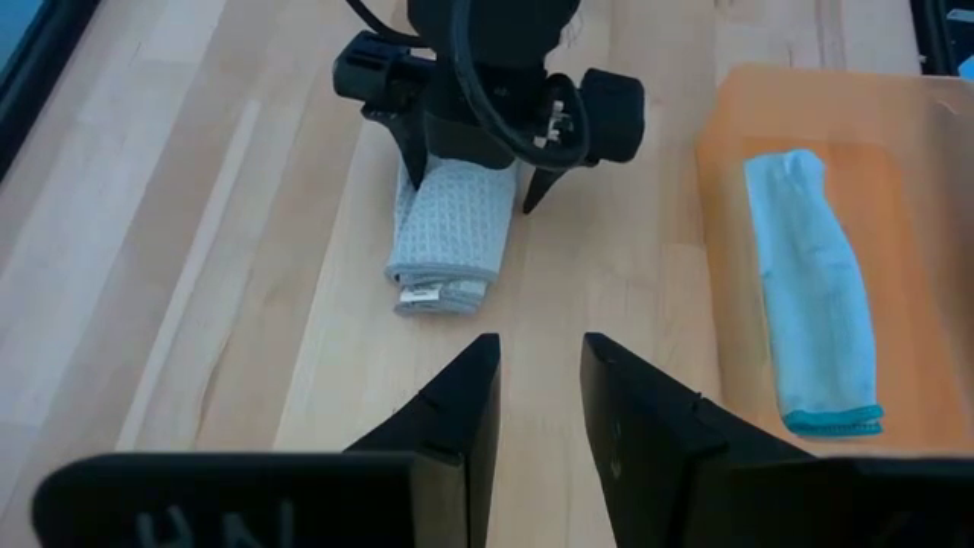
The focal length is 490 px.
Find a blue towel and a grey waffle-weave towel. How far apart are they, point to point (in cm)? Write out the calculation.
Blue towel: at (816, 305), depth ≈ 32.4 cm
Grey waffle-weave towel: at (451, 215), depth ≈ 32.6 cm
Difference across the image ≈ 25.0 cm
Depth difference = 32.6 - 32.4 = 0.2 cm
Distance = √(difference across the image² + depth difference²) = √(25.0² + 0.2²) = 25.0 cm
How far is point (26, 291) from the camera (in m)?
0.33
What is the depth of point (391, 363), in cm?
32.7
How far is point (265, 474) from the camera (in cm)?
3.5
